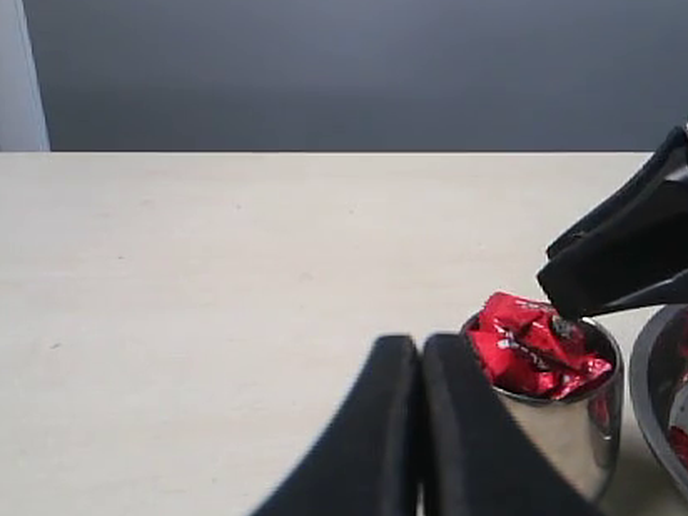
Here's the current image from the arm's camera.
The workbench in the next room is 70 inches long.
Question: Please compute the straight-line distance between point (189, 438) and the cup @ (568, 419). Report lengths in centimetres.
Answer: 19.0

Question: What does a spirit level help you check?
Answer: Whether a surface is level or upright

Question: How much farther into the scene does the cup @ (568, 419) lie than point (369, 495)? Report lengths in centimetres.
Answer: 26.1

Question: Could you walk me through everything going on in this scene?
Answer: A pale tabletop stretches out in front of a plain grey backdrop, and most of it is empty. On the right, a shiny metal cup holds something red and crinkly, with another round container partly in view beside it. Dark gripper fingers reach in from the bottom, and another black pointed shape comes in from the right above the cup.

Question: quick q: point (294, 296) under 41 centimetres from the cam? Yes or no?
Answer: no

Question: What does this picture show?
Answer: It shows a metal cup filled with something red and shiny on a pale table, with black gripper parts close by.

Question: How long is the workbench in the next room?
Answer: 70 inches

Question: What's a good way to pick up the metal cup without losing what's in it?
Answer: Grip its sides gently and keep it upright.

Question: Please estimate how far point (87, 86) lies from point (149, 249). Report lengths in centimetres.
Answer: 41.2

